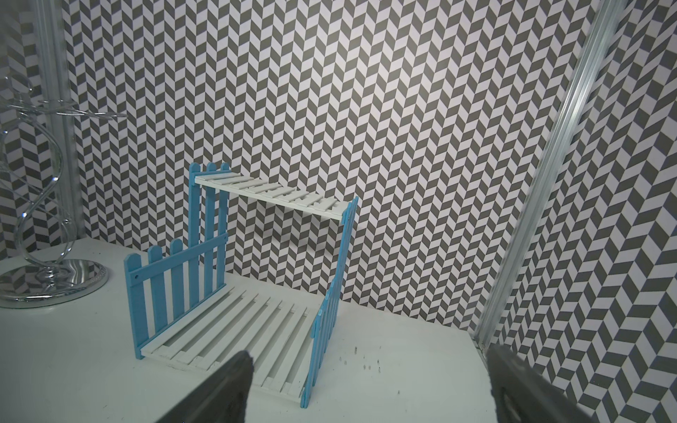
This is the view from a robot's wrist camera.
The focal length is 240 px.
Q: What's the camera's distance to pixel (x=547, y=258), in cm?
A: Roughly 51.5 centimetres from the viewpoint.
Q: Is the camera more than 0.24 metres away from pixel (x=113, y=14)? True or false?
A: True.
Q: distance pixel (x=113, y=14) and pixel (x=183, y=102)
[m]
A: 0.221 metres or so.
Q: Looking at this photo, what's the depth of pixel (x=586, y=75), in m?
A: About 0.489 metres.
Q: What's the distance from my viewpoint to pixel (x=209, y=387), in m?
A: Maybe 0.071 metres.
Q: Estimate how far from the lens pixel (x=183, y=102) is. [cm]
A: I'd say 57.7 centimetres.
